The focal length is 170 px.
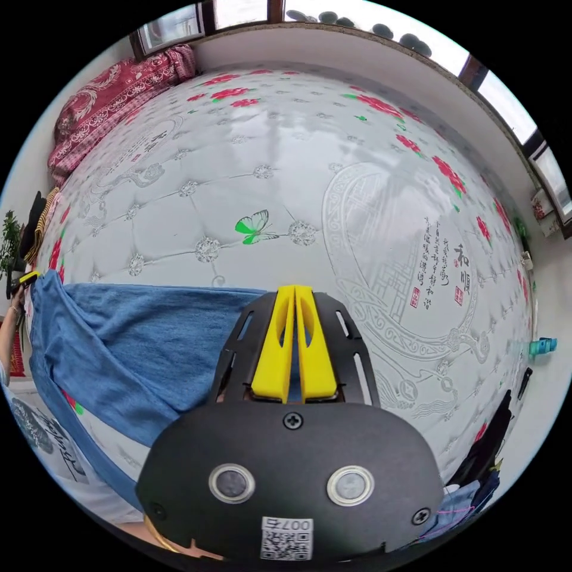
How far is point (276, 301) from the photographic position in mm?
101

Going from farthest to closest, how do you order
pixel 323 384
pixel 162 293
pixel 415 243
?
pixel 415 243
pixel 162 293
pixel 323 384

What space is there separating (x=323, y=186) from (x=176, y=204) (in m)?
0.180

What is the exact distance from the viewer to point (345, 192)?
173mm

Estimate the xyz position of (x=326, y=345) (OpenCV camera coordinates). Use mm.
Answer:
(19, 25, 74)

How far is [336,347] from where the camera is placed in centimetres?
7.3

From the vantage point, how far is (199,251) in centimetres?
15.1

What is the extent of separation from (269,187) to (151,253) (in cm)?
15.3

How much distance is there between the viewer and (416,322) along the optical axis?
15.1cm

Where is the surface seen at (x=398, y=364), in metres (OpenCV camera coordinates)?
(0.117, 0.077, 0.142)

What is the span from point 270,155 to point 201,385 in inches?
10.81

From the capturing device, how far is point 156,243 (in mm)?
151

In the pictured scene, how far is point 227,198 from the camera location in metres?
0.163

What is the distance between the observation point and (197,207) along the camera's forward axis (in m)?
0.160

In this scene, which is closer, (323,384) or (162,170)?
(323,384)

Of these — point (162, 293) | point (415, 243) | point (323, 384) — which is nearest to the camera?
point (323, 384)

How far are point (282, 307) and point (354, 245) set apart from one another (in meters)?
0.111

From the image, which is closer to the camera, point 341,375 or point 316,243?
point 341,375

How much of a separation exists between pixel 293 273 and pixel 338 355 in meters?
0.096

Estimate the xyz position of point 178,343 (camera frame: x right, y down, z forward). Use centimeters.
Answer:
(-9.9, 4.7, 12.9)

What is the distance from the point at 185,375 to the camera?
124 millimetres

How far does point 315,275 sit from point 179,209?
17.5 cm

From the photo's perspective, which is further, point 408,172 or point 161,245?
point 408,172
